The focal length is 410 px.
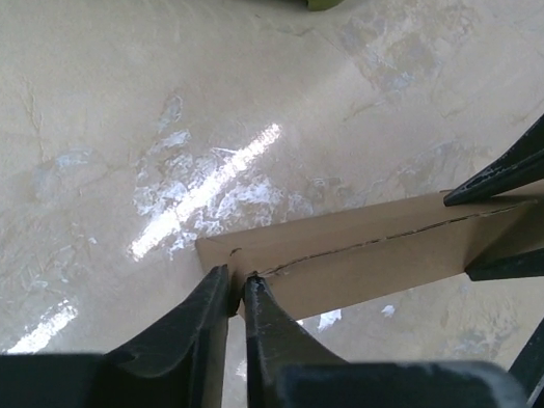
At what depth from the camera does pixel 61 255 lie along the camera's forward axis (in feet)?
0.845

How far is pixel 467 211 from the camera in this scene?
0.553 ft

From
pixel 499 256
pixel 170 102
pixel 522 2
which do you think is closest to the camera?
pixel 499 256

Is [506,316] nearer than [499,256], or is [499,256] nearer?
[499,256]

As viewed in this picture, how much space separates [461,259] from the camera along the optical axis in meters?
0.176

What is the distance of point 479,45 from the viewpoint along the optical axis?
381 mm

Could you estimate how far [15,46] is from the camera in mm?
275

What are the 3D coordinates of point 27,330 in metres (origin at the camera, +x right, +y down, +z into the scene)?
(-0.153, 0.079, 0.244)

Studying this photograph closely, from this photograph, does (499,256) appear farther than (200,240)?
No

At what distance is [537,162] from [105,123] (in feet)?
0.835

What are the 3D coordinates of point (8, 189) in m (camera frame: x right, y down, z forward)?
(-0.172, -0.010, 0.257)

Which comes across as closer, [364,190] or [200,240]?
[200,240]

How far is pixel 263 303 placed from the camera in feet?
0.346

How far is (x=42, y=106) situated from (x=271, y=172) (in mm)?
167

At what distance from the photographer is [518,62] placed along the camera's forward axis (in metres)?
0.390

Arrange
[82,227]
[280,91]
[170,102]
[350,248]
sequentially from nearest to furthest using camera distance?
1. [350,248]
2. [82,227]
3. [170,102]
4. [280,91]

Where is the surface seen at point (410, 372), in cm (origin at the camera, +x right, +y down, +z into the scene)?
(1.1, 1.4, 3.3)

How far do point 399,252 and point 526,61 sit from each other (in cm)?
33.9

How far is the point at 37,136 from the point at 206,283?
0.697ft

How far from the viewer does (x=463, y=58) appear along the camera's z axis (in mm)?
373

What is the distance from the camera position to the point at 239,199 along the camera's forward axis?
29.5cm

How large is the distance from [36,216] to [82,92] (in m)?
0.092

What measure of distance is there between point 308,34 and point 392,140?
11.2 centimetres
